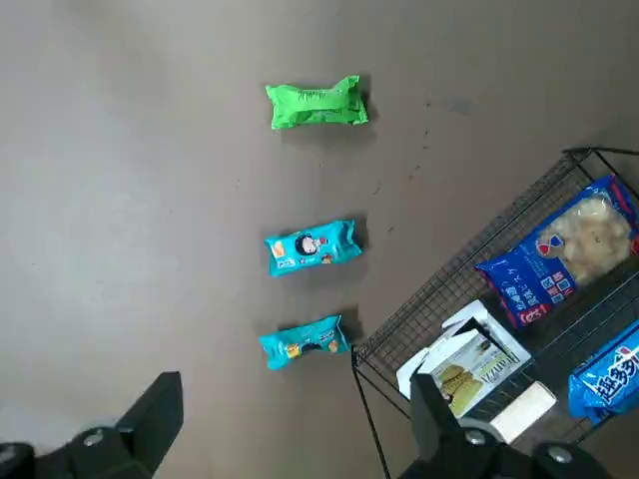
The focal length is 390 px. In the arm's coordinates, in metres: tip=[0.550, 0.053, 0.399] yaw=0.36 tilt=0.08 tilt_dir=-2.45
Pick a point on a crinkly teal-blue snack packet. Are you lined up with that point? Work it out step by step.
Crinkly teal-blue snack packet: at (329, 243)
Spot straight below the gripper: (335, 244)
Offset right in the picture ~ -0.006 m
Offset up in the picture ~ 0.000 m
Picture right, in the arm's axes = (cos(yaw), sin(yaw)) = (cos(0.36), sin(0.36)) = (0.936, 0.352)
Picture up, in the arm's axes = (-sin(yaw), cos(yaw)) = (-0.352, 0.936)
Move = offset right * picture right + offset up * picture up = -0.006 * (0.936, 0.352) + 0.000 * (-0.352, 0.936) = (-0.006, -0.002) m
Goal = tip + move = (0.550, 0.053) + (-0.006, -0.002) = (0.544, 0.051) m
Length of the move = sqrt((-0.006)**2 + (-0.002)**2) = 0.006 m
Lined up (within 0.02 m)? 0.006 < 0.02, so yes
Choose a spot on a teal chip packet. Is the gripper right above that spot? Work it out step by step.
Teal chip packet: at (287, 344)
Spot straight below the gripper: (335, 244)
Offset right in the picture ~ -0.066 m
Offset up in the picture ~ -0.139 m
Picture right, in the arm's axes = (cos(yaw), sin(yaw)) = (cos(0.36), sin(0.36)) = (0.936, 0.352)
Picture up, in the arm's axes = (-sin(yaw), cos(yaw)) = (-0.352, 0.936)
Move = offset right * picture right + offset up * picture up = -0.066 * (0.936, 0.352) + (-0.139) * (-0.352, 0.936) = (-0.013, -0.153) m
Goal = tip + move = (0.550, 0.053) + (-0.013, -0.153) = (0.537, -0.100) m
Length of the move = sqrt((-0.013)**2 + (-0.153)**2) = 0.154 m
Lined up (within 0.02 m)? 0.154 >= 0.02, so no
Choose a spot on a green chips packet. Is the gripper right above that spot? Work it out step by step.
Green chips packet: at (337, 104)
Spot straight below the gripper: (335, 244)
Offset right in the picture ~ 0.006 m
Offset up in the picture ~ 0.174 m
Picture right, in the arm's axes = (cos(yaw), sin(yaw)) = (cos(0.36), sin(0.36)) = (0.936, 0.352)
Picture up, in the arm's axes = (-sin(yaw), cos(yaw)) = (-0.352, 0.936)
Move = offset right * picture right + offset up * picture up = 0.006 * (0.936, 0.352) + 0.174 * (-0.352, 0.936) = (-0.056, 0.165) m
Goal = tip + move = (0.550, 0.053) + (-0.056, 0.165) = (0.494, 0.218) m
Length of the move = sqrt((-0.056)**2 + 0.165**2) = 0.174 m
Lined up (within 0.02 m)? 0.174 >= 0.02, so no
